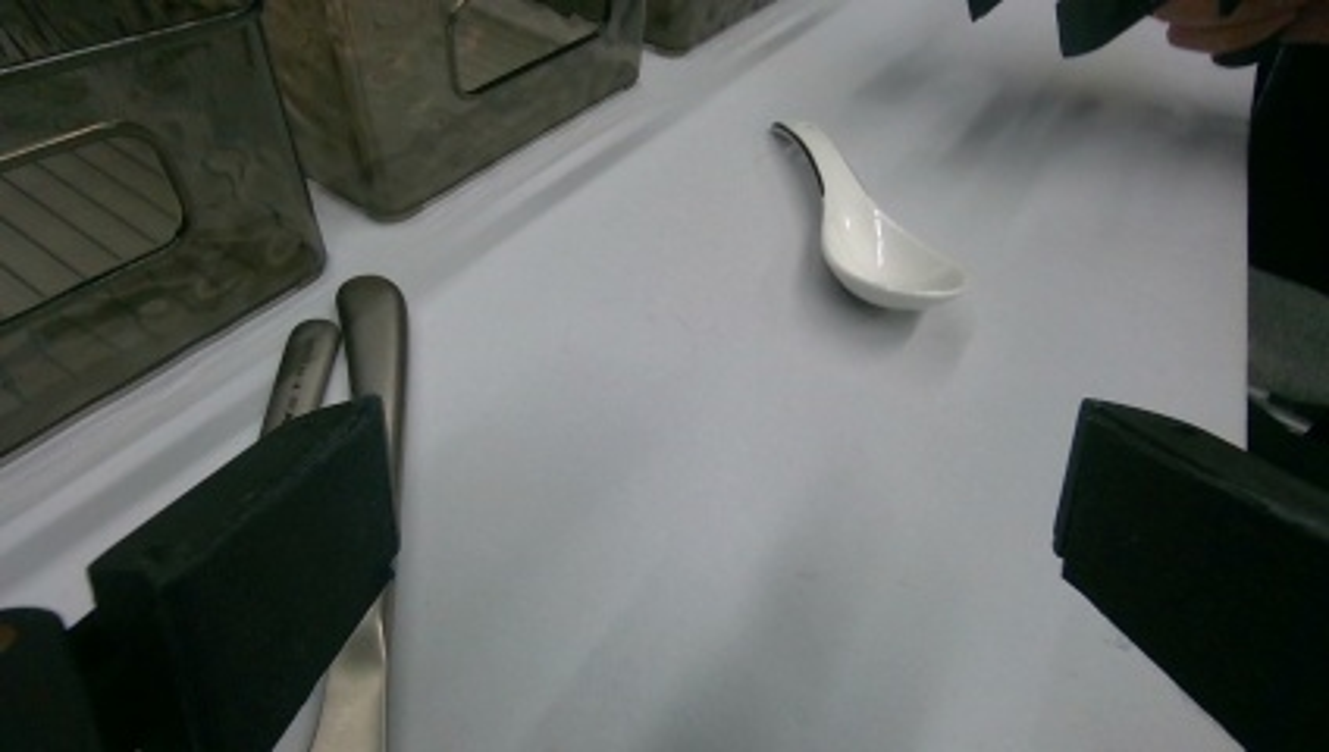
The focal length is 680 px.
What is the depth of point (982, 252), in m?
0.258
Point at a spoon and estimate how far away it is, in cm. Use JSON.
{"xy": [872, 242], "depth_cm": 24.5}
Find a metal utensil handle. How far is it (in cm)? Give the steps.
Location: (315, 336)
Endpoints: (277, 370), (325, 386)
Span in pixels = √((325 − 277)² + (386 − 370)²) = 51 px
Physical span ≈ 1.4 cm
Distance = focal length × physical span ÷ span in pixels = 680 × 1.4 ÷ 51 = 18.7 cm
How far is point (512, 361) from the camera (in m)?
0.194
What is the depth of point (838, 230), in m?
0.239
